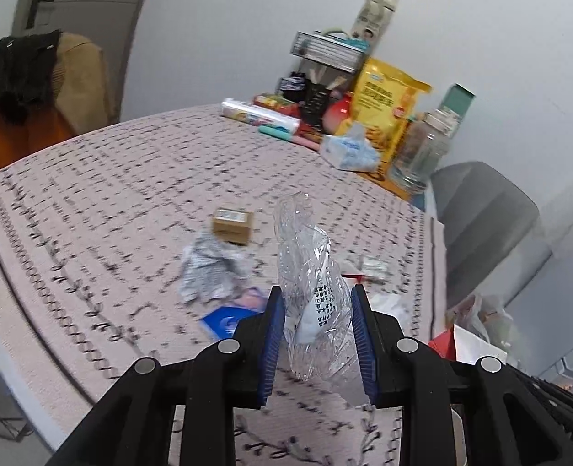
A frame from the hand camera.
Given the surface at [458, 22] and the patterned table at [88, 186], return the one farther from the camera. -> the surface at [458, 22]
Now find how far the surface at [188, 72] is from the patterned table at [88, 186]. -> roughly 125.7 cm
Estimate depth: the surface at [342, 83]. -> roughly 86.4 cm
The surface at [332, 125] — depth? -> roughly 81.5 cm
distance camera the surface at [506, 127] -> roughly 77.8 cm
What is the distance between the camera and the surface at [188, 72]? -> roughly 126.9 cm
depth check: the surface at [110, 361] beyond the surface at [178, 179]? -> no
